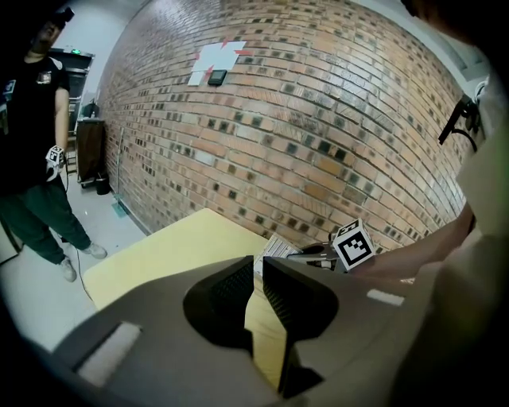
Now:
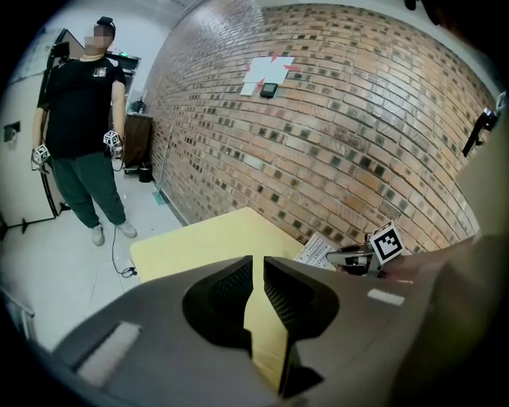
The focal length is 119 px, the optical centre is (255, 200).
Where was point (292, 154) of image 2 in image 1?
[244, 145]
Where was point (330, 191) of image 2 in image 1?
[289, 181]
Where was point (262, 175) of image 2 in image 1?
[215, 171]
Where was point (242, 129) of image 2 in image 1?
[191, 123]
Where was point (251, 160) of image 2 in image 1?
[203, 156]
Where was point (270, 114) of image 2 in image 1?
[218, 104]
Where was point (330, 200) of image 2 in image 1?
[290, 191]
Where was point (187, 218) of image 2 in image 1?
[149, 227]
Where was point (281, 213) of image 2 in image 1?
[241, 210]
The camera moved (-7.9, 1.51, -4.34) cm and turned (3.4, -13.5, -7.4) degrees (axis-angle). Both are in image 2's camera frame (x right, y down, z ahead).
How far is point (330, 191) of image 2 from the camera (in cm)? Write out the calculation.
In image 1: (289, 181)
Lens distortion: too large to triangulate
Depth ≈ 50.0 cm
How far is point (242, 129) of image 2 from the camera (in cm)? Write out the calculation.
In image 1: (191, 123)
Lens distortion: too large to triangulate
Depth ≈ 67.0 cm
